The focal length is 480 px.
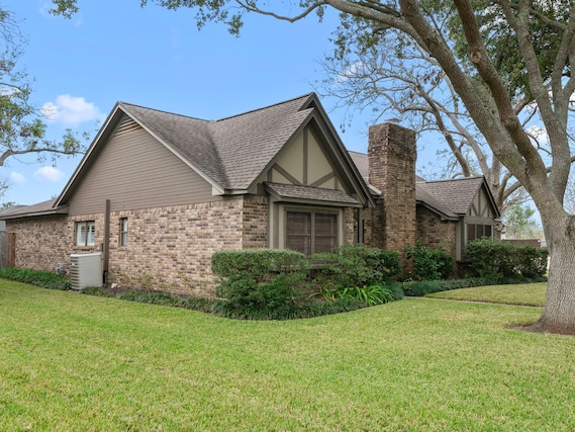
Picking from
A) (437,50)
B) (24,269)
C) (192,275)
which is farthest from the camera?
(24,269)

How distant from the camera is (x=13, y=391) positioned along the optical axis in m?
5.06

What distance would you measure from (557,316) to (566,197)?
174 feet

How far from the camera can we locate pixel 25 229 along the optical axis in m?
21.5

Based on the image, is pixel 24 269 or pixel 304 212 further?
pixel 24 269

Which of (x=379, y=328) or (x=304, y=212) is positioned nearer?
(x=379, y=328)

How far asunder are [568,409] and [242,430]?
125 inches

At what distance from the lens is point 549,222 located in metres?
8.70

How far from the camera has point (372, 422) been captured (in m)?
4.22

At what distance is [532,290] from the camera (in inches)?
598

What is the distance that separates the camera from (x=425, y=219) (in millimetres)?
19608

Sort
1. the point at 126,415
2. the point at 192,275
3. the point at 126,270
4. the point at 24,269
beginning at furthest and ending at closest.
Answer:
1. the point at 24,269
2. the point at 126,270
3. the point at 192,275
4. the point at 126,415

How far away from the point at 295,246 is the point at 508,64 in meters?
7.61

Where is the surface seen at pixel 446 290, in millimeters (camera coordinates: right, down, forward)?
(5125, 2416, 15465)

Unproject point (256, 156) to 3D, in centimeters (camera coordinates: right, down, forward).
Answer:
(-81, -155, 1249)

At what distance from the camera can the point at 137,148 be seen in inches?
589

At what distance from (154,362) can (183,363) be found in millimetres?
405

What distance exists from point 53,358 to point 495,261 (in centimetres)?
1626

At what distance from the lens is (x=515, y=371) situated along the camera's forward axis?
5.91m

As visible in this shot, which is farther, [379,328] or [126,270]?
[126,270]

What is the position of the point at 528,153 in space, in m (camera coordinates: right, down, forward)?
(4.31, -1.12, 8.55)

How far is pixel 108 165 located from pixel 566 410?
15.1 metres

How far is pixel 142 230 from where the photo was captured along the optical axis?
47.9ft
